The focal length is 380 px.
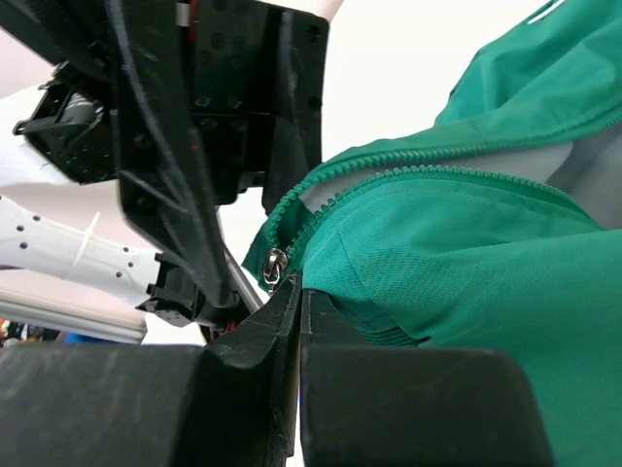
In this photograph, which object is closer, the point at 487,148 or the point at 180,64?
the point at 180,64

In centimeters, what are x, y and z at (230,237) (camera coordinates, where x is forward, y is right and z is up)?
(71.7, -16.7, -1.3)

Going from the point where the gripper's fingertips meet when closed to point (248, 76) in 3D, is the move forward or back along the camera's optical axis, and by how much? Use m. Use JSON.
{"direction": "forward", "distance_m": 0.033}

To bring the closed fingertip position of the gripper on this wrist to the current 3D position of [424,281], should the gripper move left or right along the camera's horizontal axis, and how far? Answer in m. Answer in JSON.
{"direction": "right", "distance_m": 0.037}

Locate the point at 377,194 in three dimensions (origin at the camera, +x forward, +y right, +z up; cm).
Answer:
(14.1, 2.1, 1.3)

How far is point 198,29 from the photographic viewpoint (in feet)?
0.529

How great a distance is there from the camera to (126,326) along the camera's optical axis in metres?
0.801

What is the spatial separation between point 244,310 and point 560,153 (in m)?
0.480

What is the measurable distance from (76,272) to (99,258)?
0.029 m

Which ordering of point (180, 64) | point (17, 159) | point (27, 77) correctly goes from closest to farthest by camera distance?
point (180, 64), point (17, 159), point (27, 77)

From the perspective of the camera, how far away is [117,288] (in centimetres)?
47.7

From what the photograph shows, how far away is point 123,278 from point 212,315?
14.1 cm

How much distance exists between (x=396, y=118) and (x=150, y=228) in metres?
0.410

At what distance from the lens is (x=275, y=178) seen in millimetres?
198

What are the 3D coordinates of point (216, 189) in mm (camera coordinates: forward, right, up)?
(204, -55, 22)

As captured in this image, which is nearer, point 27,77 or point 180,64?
point 180,64

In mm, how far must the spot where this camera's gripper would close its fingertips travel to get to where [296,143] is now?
66

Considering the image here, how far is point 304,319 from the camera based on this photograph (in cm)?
9.6

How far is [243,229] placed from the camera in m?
0.693

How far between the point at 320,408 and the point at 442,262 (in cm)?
9.3

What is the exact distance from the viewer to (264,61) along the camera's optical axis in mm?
183

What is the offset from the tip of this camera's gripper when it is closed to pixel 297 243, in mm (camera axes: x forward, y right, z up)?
(6, -3, 14)

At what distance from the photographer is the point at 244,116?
191 mm

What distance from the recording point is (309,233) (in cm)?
15.2

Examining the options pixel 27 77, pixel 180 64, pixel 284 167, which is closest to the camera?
pixel 180 64

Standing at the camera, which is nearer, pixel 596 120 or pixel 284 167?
pixel 284 167
